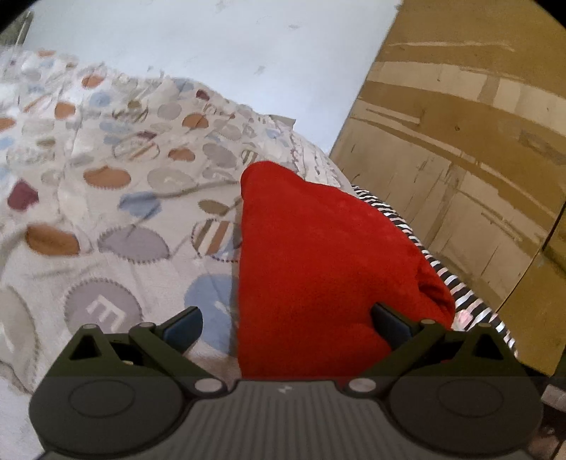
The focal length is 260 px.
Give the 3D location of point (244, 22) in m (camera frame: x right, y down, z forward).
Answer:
(-0.227, -1.215, 1.031)

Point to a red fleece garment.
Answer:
[318, 262]

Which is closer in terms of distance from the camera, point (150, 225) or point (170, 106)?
point (150, 225)

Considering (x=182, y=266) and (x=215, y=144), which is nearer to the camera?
(x=182, y=266)

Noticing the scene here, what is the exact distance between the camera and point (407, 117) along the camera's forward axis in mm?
1008

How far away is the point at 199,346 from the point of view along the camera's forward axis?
0.504 ft

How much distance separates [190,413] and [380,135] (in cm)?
136.2

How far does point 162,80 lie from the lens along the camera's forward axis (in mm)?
514

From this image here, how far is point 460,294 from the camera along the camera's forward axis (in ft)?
1.427

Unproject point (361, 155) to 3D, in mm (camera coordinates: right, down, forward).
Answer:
(397, -477, 1300)

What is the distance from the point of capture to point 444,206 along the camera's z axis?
795 mm

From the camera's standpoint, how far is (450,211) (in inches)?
30.36

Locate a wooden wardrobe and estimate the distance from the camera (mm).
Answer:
[460,159], 745 mm

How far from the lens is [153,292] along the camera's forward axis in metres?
0.172

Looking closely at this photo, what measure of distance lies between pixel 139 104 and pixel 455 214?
3.179 feet

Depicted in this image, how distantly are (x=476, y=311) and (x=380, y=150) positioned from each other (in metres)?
0.972

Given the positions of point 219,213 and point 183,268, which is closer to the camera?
point 183,268

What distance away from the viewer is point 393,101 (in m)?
1.103

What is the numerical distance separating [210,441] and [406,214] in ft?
3.457
